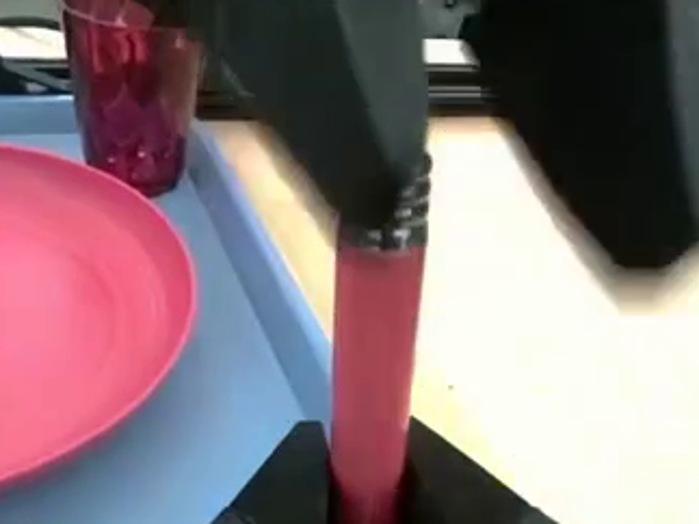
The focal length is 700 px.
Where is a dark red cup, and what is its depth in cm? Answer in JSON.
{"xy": [135, 57], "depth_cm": 38.7}
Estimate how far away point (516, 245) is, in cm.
48.2
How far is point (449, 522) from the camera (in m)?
0.07
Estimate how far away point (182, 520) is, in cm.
28.2
